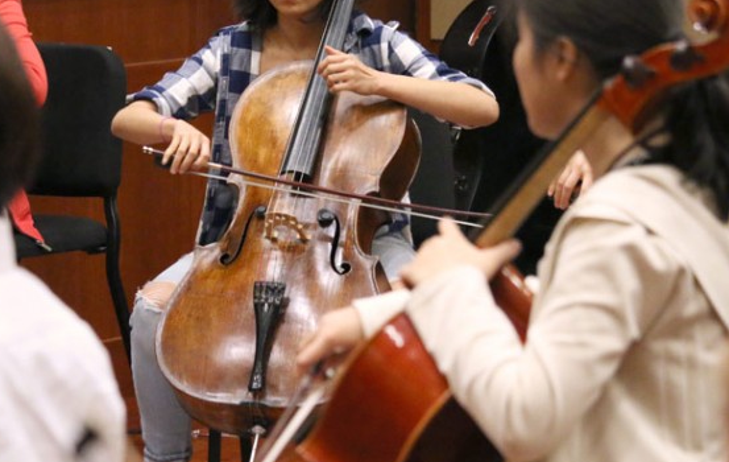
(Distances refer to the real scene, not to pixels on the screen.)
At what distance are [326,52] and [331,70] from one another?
0.29 feet

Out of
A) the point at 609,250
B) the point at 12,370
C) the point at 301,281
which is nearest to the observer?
the point at 12,370

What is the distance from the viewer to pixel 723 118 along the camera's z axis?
130 inches

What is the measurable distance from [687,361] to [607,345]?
0.13 meters

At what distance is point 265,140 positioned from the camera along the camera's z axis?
234 inches

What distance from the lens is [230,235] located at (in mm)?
5848

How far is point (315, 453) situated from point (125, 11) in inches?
214

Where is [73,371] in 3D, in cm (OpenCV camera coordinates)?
(-21, 10, 247)

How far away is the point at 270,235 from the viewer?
5.76m

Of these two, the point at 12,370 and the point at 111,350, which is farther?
the point at 111,350

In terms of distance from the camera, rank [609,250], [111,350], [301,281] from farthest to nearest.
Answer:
[111,350], [301,281], [609,250]

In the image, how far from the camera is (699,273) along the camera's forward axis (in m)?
3.12

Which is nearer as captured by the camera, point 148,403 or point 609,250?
point 609,250

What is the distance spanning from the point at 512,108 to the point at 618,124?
16.2ft

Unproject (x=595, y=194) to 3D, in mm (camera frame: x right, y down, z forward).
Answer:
(207, -33, 3168)

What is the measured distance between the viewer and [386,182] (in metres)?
5.90

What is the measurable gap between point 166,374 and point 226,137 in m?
0.72

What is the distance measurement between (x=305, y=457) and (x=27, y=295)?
3.20 feet

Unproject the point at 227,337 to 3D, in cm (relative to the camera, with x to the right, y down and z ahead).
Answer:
(-22, 17, 564)

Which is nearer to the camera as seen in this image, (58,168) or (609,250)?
(609,250)

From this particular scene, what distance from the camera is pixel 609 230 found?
3.08 meters

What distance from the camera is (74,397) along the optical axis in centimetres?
247

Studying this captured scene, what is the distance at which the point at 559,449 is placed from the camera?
313 centimetres
